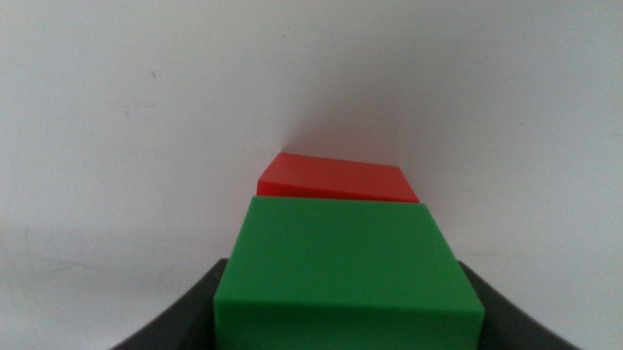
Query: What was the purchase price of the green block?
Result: The purchase price of the green block cannot be determined from the photograph.
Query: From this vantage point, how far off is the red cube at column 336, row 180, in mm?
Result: Approximately 139 mm.
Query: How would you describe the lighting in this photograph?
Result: The lighting is rather dim, with soft shadows across the pale surface.
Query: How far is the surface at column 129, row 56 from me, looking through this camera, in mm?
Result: Approximately 175 mm.
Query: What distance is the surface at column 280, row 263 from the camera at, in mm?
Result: Approximately 90 mm.
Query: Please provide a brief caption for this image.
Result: Green block in front of a red block
